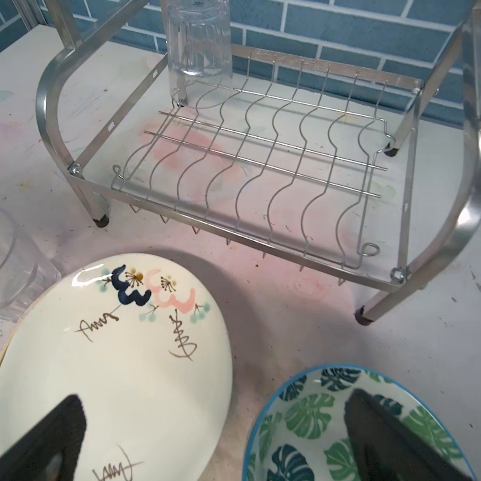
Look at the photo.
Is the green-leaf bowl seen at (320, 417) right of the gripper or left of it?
Right
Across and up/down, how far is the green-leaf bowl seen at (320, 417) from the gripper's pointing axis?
7.7 centimeters right, then 9.2 centimeters down
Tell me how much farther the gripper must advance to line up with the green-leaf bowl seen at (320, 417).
5.7 centimeters
